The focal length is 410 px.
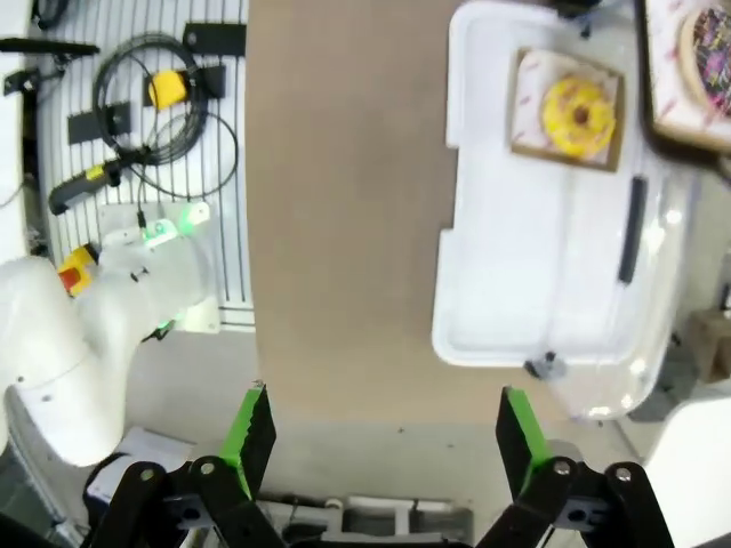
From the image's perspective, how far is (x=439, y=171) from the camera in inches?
18.62

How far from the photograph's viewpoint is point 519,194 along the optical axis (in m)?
0.47

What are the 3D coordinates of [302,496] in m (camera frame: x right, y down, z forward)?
(-0.312, 1.027, 1.810)

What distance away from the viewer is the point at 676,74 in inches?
9.66

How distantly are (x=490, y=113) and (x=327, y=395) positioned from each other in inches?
17.30

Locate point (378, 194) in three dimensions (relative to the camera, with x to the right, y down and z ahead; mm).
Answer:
(14, -106, 486)

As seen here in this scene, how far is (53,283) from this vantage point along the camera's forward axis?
13.68 inches

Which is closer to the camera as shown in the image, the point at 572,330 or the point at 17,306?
the point at 17,306

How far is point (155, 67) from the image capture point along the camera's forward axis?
56.0 centimetres

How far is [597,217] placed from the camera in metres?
0.47

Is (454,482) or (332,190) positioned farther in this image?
(454,482)

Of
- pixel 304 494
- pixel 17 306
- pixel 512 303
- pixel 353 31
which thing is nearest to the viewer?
pixel 17 306

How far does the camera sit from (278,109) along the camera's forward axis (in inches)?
17.96

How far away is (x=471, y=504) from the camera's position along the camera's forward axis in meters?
1.77

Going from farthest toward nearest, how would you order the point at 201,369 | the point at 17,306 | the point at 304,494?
the point at 304,494
the point at 201,369
the point at 17,306

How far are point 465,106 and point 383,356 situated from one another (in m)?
0.34

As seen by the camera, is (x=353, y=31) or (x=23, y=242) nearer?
(x=353, y=31)

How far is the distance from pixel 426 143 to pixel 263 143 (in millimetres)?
195

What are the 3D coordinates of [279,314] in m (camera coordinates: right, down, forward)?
(-0.117, 0.041, 0.546)

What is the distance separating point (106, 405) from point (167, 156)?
1.357ft

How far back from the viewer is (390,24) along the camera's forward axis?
41.5 cm

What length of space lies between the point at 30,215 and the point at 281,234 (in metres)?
0.62

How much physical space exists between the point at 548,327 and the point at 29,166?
0.97 m
